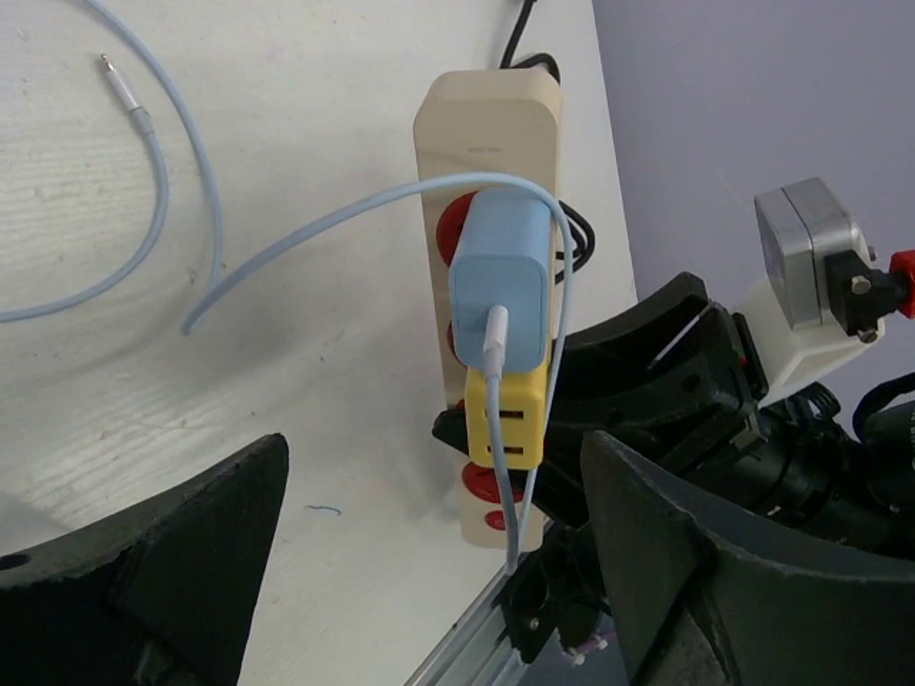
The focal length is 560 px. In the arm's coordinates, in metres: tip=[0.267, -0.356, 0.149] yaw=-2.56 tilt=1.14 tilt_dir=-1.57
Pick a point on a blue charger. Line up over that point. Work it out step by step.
Blue charger: pixel (503, 257)
Going straight down, the gripper lands at: (196, 408)
Error right in the picture ≈ 0.012 m
Error up in the picture ≈ 0.049 m
Picture right, in the arm's axes = (cos(yaw), sin(yaw)) = (cos(-2.56), sin(-2.56)) = (-0.836, -0.549)
Picture up, in the arm's axes = (-sin(yaw), cos(yaw)) = (0.549, -0.836)
Move = error right · picture right + error up · picture up = 0.012 · (-0.836, -0.549) + 0.049 · (0.549, -0.836) = (0.017, -0.048) m
New position = tip + move = (0.267, -0.356) + (0.017, -0.048) = (0.284, -0.404) m
Distance to move = √(0.017² + (-0.048)²) = 0.051 m
Lined up before the move (within 0.02 m)? 0.051 ≥ 0.02, so no
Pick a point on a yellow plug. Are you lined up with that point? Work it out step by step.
Yellow plug: pixel (522, 399)
Going straight down, the gripper lands at: (196, 408)
Error right in the picture ≈ 0.037 m
Error up in the picture ≈ 0.008 m
Picture right, in the arm's axes = (cos(yaw), sin(yaw)) = (cos(-2.56), sin(-2.56)) = (-0.836, -0.549)
Picture up, in the arm's axes = (-sin(yaw), cos(yaw)) = (0.549, -0.836)
Move = error right · picture right + error up · picture up = 0.037 · (-0.836, -0.549) + 0.008 · (0.549, -0.836) = (-0.027, -0.027) m
New position = tip + move = (0.267, -0.356) + (-0.027, -0.027) = (0.240, -0.383) m
Distance to move = √((-0.027)² + (-0.027)²) = 0.038 m
Lined up (within 0.02 m)? 0.038 ≥ 0.02, so no
